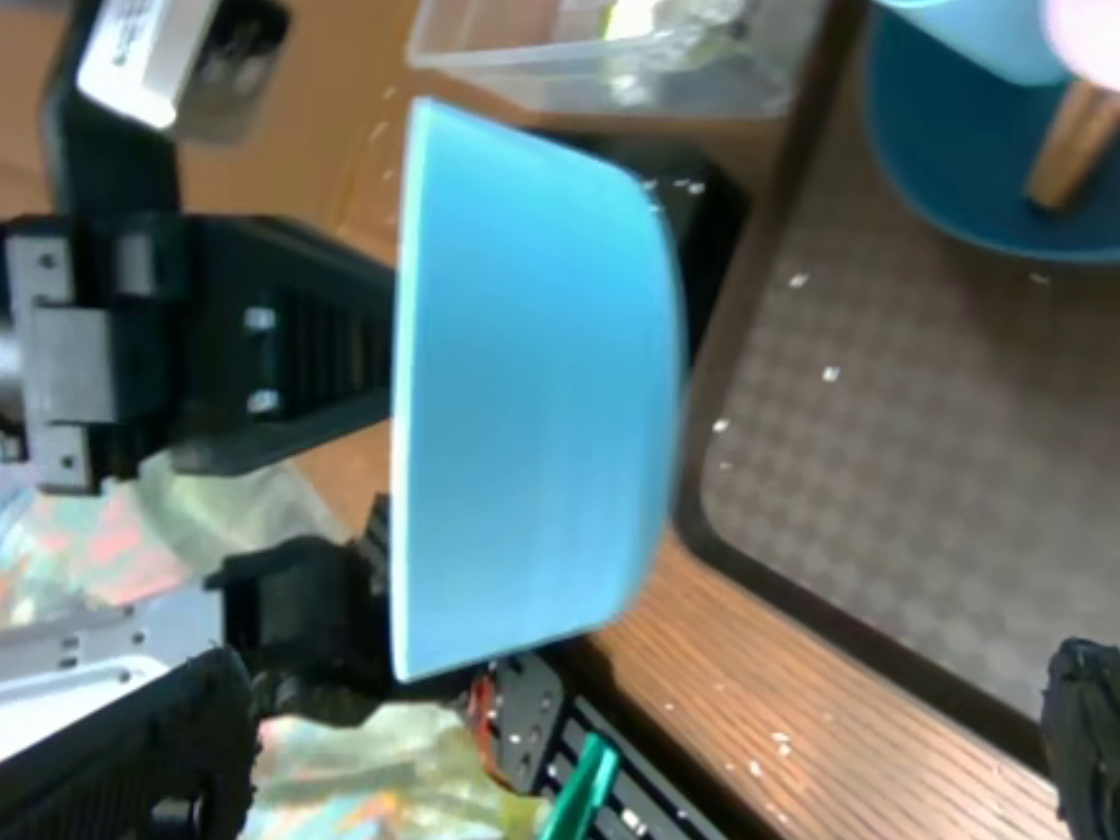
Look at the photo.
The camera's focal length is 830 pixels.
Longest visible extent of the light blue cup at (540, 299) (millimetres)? 94
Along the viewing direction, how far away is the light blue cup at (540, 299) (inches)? 5.3
